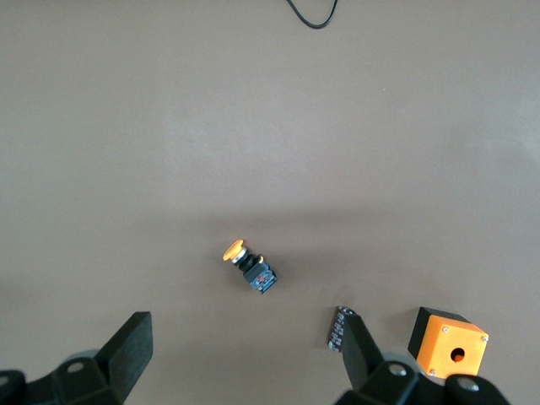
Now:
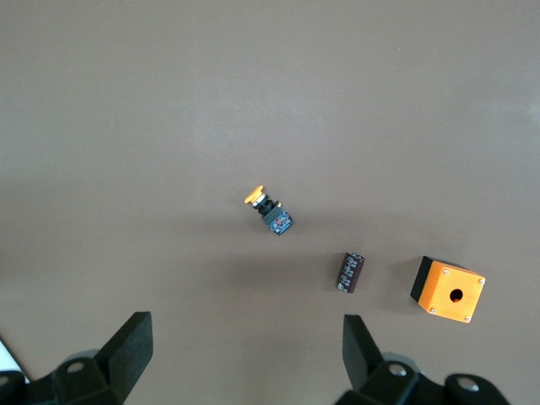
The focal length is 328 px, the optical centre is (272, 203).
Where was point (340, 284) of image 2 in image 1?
[330, 343]
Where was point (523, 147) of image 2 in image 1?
[521, 187]
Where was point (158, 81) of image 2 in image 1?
[125, 130]
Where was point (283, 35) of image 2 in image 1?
[259, 77]
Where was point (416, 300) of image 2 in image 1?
[414, 357]
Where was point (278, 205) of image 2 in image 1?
[260, 260]
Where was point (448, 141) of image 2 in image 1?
[441, 184]
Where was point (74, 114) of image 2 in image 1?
[35, 167]
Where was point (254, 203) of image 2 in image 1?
[234, 260]
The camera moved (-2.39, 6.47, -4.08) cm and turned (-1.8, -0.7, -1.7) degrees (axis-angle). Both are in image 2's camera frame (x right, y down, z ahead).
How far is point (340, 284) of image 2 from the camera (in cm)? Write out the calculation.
Same point in image 1: (330, 343)
Lens distortion: small
Without the rotation = (330, 343) rotated by (1.8, 0.7, 1.7) degrees = (329, 333)
Parallax in y = 333 - 284 = 49 px
Pixels from centre = 333 - 203 = 130 px
Depth = (focal length · move down - pixels from centre · move ahead) / parallax = (328 · 6.47 - 130 · (-4.08)) / 49 = (2122.16 - (-530.4)) / 49 = 2652.56 / 49 = 54.1 cm
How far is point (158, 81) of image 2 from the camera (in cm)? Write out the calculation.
Same point in image 1: (125, 130)
Lens distortion: small
Without the rotation = (125, 130) rotated by (1.8, 0.7, 1.7) degrees = (131, 115)
Parallax in y = 115 - 81 = 34 px
Pixels from centre = 115 - 203 = -88 px
Depth = (focal length · move down - pixels from centre · move ahead) / parallax = (328 · 6.47 - (-88) · (-4.08)) / 34 = (2122.16 - 359.04) / 34 = 1763.12 / 34 = 51.9 cm
